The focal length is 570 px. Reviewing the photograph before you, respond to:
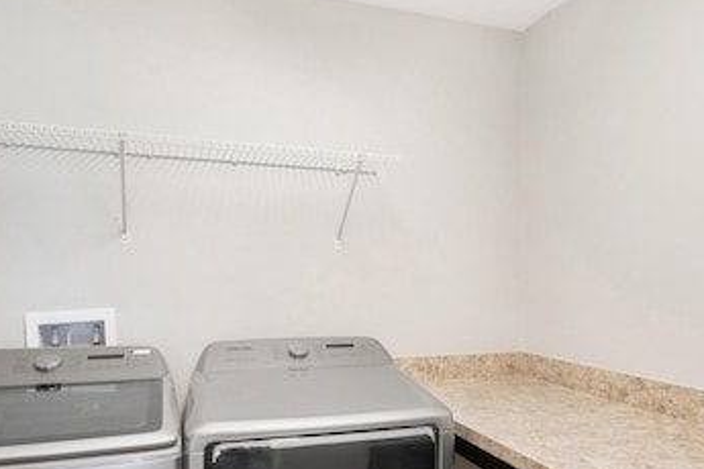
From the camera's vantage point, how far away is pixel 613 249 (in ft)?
6.60

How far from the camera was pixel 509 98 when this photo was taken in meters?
2.64

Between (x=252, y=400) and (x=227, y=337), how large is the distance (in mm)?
583

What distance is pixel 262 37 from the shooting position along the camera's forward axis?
236 cm

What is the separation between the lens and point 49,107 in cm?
213

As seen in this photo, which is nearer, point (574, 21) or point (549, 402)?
point (549, 402)

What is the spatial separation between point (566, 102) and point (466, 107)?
0.45 metres

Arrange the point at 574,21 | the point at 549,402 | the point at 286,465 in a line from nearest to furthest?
the point at 286,465
the point at 549,402
the point at 574,21

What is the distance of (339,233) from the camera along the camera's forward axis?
2358mm

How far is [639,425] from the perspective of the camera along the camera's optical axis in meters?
1.62

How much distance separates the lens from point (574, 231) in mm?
2230

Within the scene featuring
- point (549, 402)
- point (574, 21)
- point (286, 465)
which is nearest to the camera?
point (286, 465)

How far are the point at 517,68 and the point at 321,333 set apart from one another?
1.51 m

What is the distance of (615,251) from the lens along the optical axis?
200cm

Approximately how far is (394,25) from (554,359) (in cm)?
157

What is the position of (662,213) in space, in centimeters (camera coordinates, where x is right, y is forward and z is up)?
(103, 181, 7)

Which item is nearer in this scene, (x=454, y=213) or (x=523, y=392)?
(x=523, y=392)

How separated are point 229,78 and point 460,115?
98 centimetres

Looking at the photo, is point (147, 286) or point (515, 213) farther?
point (515, 213)

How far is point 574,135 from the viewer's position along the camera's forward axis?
2.27 metres

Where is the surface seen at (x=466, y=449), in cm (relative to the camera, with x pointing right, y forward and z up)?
(42, 201, -79)

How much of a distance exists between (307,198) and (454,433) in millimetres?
1125

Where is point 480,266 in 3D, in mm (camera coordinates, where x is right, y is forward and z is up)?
(589, 2528, -147)
